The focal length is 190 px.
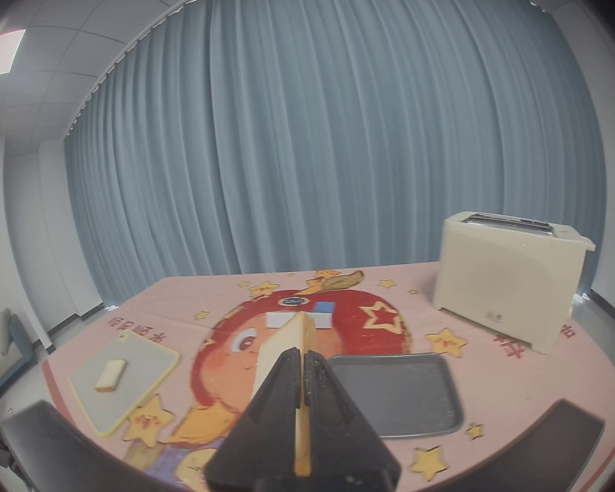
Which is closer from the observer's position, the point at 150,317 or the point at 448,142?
the point at 150,317

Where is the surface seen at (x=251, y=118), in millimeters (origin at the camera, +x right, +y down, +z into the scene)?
(-298, -694, 883)

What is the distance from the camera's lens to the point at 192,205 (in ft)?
3.579

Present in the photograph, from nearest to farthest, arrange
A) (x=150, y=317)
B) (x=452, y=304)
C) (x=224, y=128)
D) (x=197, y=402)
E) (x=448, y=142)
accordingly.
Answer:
(x=197, y=402) → (x=452, y=304) → (x=150, y=317) → (x=448, y=142) → (x=224, y=128)

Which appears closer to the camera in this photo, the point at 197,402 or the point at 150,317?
the point at 197,402

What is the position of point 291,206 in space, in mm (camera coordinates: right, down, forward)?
(-88, -213, 1013)

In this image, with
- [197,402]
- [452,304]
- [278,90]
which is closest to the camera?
[197,402]

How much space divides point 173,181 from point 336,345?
1.418m

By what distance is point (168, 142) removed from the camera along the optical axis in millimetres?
1019

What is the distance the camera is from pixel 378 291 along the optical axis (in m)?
0.386

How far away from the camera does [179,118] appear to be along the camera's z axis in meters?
0.933

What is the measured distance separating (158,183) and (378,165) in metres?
1.475

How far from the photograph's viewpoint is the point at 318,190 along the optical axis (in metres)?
0.961

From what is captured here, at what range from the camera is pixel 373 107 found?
778 mm

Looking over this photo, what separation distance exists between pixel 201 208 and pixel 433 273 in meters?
1.245

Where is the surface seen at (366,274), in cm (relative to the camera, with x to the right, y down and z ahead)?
(15.4, 7.2, 47.2)

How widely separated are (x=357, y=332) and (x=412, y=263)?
0.836 meters

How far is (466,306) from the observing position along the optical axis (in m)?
0.237

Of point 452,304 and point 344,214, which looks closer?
point 452,304

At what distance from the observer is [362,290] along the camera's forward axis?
1.318 ft

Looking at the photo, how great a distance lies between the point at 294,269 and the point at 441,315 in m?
0.916

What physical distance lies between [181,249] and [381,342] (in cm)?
149.8

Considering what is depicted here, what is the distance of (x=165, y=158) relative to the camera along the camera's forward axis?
3.417 feet
